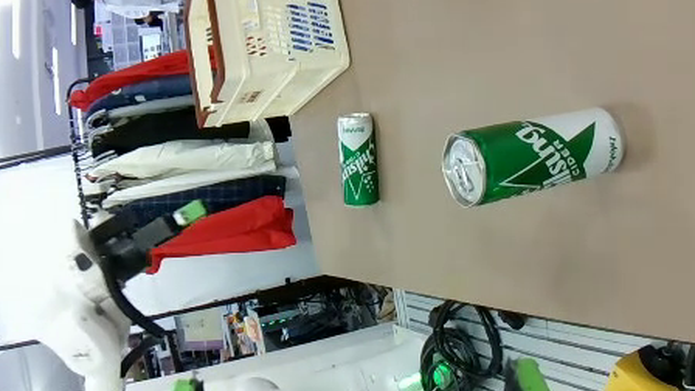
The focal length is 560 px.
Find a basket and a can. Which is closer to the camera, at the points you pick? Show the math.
Basket: pixel (264, 16), depth ≈ 79.9 cm
Can: pixel (515, 159), depth ≈ 35.1 cm
Compare the depths: 35.1 < 79.9
Answer: can
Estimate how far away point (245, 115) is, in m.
1.096
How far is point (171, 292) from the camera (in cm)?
260.0
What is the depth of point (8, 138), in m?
4.311
